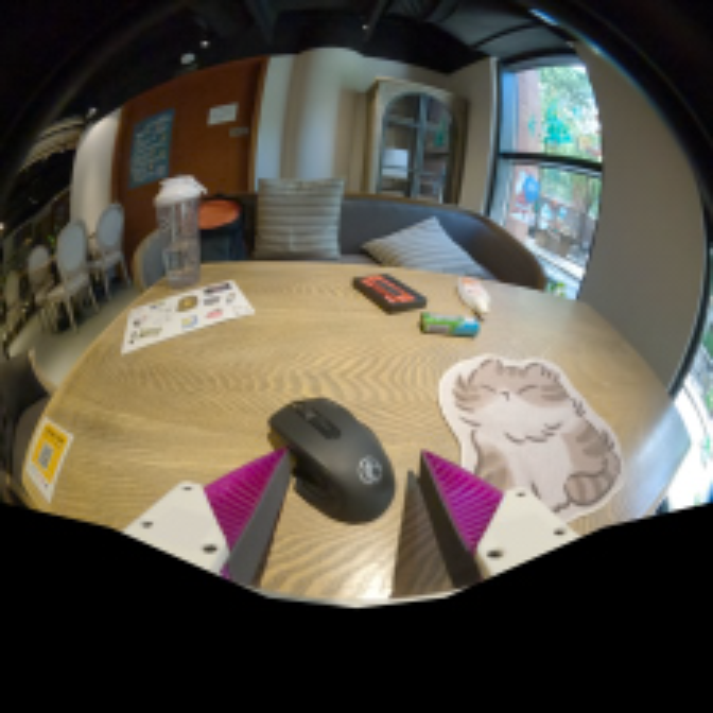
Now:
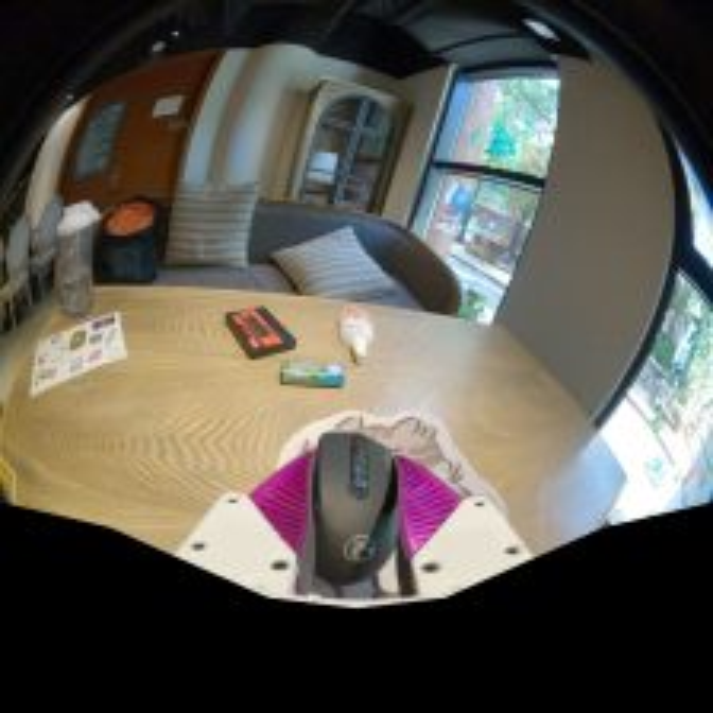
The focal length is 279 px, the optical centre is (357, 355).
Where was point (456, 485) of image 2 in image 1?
[580, 419]
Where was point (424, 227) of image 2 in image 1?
[501, 218]
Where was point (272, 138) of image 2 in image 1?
[339, 138]
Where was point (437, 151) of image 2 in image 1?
[501, 142]
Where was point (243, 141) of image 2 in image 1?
[311, 143]
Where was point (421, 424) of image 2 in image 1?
[545, 369]
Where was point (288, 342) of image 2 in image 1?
[419, 300]
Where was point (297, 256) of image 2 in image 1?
[388, 245]
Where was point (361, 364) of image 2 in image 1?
[485, 320]
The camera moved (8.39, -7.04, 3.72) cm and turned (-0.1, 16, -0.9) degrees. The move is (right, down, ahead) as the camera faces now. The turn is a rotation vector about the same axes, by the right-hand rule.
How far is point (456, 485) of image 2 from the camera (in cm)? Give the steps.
In image 1: (580, 419)
Lens distortion: too large to triangulate
Estimated depth ≈ 29.0 cm
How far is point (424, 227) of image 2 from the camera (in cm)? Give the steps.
In image 1: (501, 218)
Lens distortion: too large to triangulate
Estimated depth ≈ 201.1 cm
